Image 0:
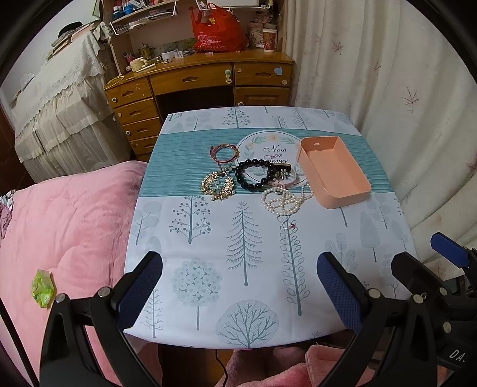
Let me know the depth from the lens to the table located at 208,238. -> 33.1 centimetres.
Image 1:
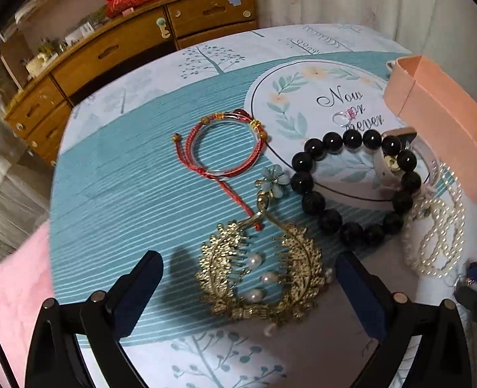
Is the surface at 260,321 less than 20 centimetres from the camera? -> Yep.
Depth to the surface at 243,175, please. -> 14.4 centimetres.
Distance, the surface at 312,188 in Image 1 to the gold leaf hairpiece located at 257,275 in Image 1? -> 6.7 centimetres.
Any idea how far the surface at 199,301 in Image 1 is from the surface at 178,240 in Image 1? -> 4.2 centimetres.
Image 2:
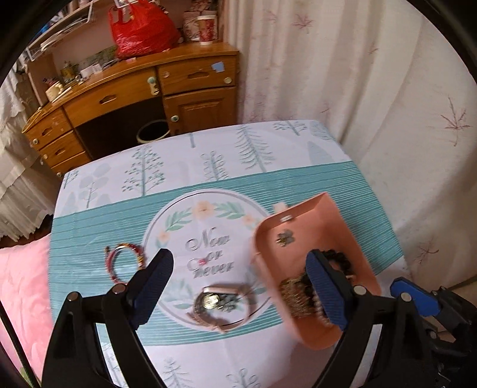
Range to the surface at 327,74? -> 33.0 centimetres.
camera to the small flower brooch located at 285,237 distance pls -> 24.8 centimetres.
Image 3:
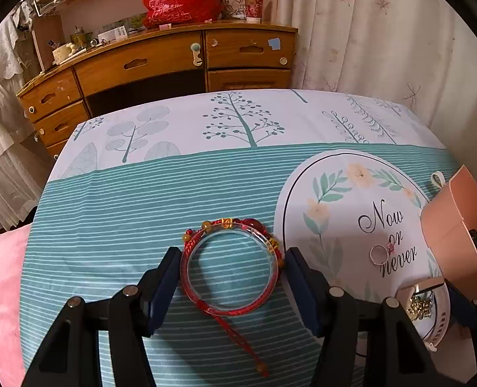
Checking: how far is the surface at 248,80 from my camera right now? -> 70.2 centimetres.
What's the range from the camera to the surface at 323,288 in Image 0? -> 27.0 centimetres.
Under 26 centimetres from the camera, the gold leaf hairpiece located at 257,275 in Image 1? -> Yep.
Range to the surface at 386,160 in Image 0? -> 39.6 centimetres.
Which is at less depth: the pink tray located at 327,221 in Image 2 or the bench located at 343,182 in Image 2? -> The pink tray.
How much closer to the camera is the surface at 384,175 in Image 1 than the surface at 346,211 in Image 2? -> 16.0 centimetres.
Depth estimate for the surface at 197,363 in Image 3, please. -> 8.2 centimetres.
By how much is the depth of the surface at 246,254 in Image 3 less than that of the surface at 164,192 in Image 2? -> 15.6 centimetres.
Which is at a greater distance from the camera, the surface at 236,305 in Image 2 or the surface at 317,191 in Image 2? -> The surface at 317,191 in Image 2.
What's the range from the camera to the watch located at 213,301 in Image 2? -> 19.7 centimetres.
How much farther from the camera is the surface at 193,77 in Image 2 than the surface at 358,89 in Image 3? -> 18.8 centimetres.
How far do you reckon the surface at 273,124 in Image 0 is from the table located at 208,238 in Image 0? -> 38.4 centimetres.
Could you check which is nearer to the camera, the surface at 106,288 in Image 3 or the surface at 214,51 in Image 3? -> The surface at 106,288 in Image 3.
